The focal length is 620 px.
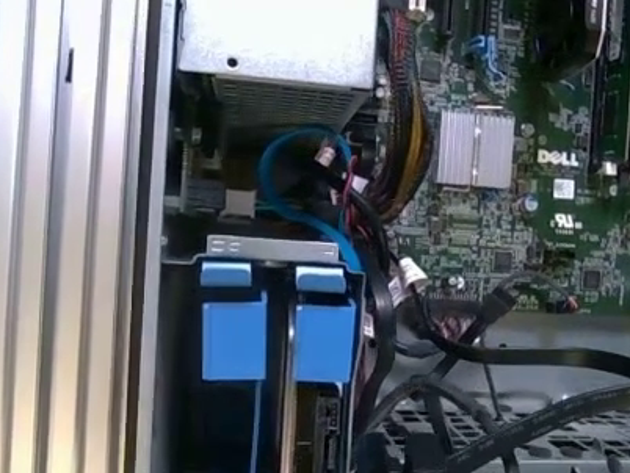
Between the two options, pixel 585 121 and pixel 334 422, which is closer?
pixel 334 422

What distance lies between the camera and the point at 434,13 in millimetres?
351

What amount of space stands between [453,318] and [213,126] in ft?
0.600

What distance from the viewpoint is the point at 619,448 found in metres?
0.299

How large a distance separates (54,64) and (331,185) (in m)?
0.185

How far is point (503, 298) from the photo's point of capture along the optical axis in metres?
0.332

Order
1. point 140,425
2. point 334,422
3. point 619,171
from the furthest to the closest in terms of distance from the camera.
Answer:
1. point 619,171
2. point 334,422
3. point 140,425

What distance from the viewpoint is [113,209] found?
1.158 ft

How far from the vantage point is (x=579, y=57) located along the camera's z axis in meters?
0.295

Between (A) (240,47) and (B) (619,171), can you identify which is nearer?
(A) (240,47)

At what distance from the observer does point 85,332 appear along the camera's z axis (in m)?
0.350

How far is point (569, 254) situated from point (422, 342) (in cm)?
10.1

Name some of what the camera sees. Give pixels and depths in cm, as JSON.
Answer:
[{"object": "motherboard", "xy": [597, 198], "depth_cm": 36.3}]

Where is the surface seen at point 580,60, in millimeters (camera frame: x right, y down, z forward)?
(129, -85, 297)

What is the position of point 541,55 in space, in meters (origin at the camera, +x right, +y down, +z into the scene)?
(0.121, -0.097, 0.330)

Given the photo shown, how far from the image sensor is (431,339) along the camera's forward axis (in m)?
0.347

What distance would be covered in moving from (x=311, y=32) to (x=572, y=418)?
148 millimetres

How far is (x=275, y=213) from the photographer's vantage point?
0.274 meters
